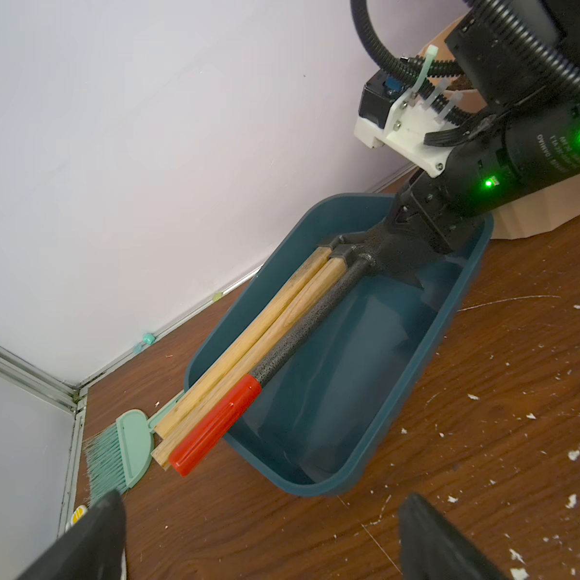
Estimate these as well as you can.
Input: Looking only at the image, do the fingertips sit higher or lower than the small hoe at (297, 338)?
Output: lower
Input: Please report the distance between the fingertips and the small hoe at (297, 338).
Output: 27.3 centimeters
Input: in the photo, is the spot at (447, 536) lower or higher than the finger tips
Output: lower
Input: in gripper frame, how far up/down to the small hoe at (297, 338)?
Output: down: 9.8 centimeters
